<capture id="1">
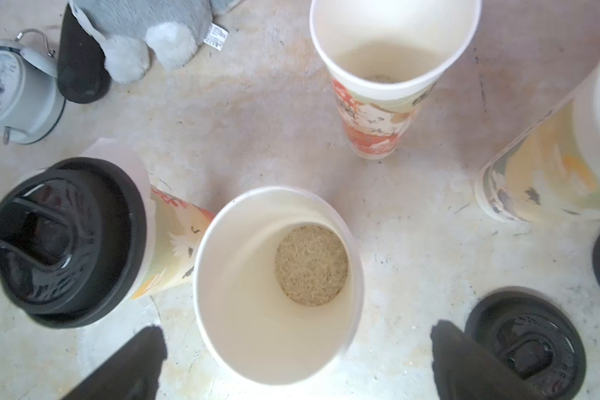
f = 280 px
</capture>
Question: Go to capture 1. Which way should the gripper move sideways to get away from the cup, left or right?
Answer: Left

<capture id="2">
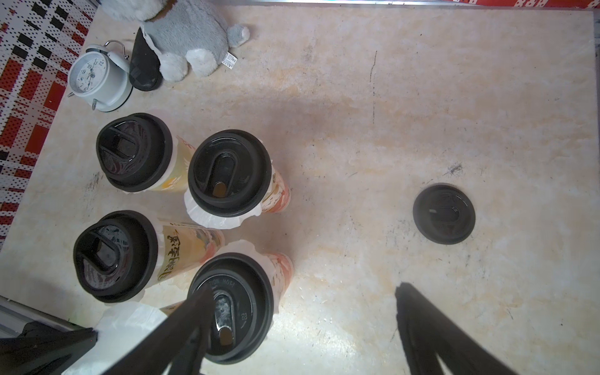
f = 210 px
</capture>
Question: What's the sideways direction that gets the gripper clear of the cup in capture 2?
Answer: Right

